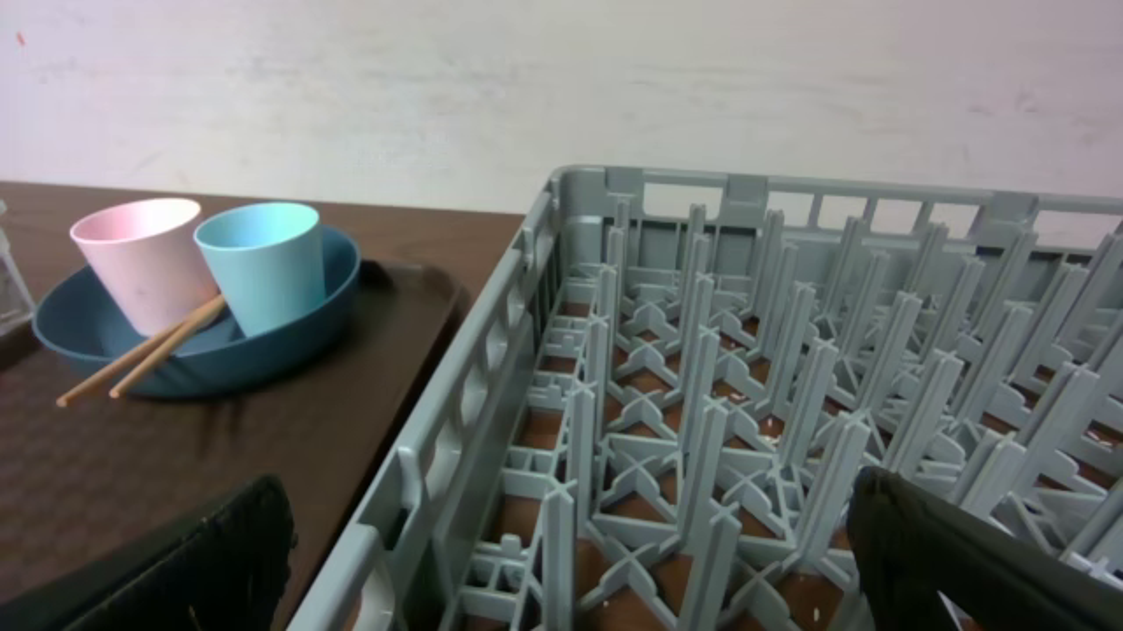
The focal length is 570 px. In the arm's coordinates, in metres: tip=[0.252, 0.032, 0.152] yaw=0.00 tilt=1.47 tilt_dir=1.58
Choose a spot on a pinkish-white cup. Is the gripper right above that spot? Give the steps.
Pinkish-white cup: at (134, 239)
Where the gripper would land: below the picture
Offset right in the picture ≈ -0.270 m
Offset up in the picture ≈ 0.263 m
Picture right, in the arm's axes = (cos(yaw), sin(yaw)) = (cos(0.00), sin(0.00)) = (1.000, 0.000)
Picture up, in the arm's axes = (-sin(yaw), cos(yaw)) = (0.000, 1.000)
Move = offset right * picture right + offset up * picture up = -0.270 * (1.000, 0.000) + 0.263 * (0.000, 1.000) = (-0.270, 0.263) m
Goal = tip + move = (0.252, 0.032) + (-0.270, 0.263) = (-0.018, 0.295) m
Length of the move = sqrt((-0.270)^2 + 0.263^2) = 0.377 m
Lined up (within 0.02 m)? 0.377 >= 0.02, so no
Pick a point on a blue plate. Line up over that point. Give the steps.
Blue plate: at (223, 361)
Where the gripper would land: below the picture
Offset right in the picture ≈ -0.201 m
Offset up in the picture ≈ 0.207 m
Picture right, in the arm's axes = (cos(yaw), sin(yaw)) = (cos(0.00), sin(0.00)) = (1.000, 0.000)
Picture up, in the arm's axes = (-sin(yaw), cos(yaw)) = (0.000, 1.000)
Move = offset right * picture right + offset up * picture up = -0.201 * (1.000, 0.000) + 0.207 * (0.000, 1.000) = (-0.201, 0.207) m
Goal = tip + move = (0.252, 0.032) + (-0.201, 0.207) = (0.051, 0.239) m
Length of the move = sqrt((-0.201)^2 + 0.207^2) = 0.289 m
Lined up before the move (within 0.02 m)? 0.289 >= 0.02, so no
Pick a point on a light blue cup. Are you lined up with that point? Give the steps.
Light blue cup: at (248, 256)
Where the gripper would land: below the picture
Offset right in the picture ≈ -0.194 m
Offset up in the picture ≈ 0.253 m
Picture right, in the arm's axes = (cos(yaw), sin(yaw)) = (cos(0.00), sin(0.00)) = (1.000, 0.000)
Picture up, in the arm's axes = (-sin(yaw), cos(yaw)) = (0.000, 1.000)
Move = offset right * picture right + offset up * picture up = -0.194 * (1.000, 0.000) + 0.253 * (0.000, 1.000) = (-0.194, 0.253) m
Goal = tip + move = (0.252, 0.032) + (-0.194, 0.253) = (0.058, 0.285) m
Length of the move = sqrt((-0.194)^2 + 0.253^2) = 0.319 m
Lined up (within 0.02 m)? 0.319 >= 0.02, so no
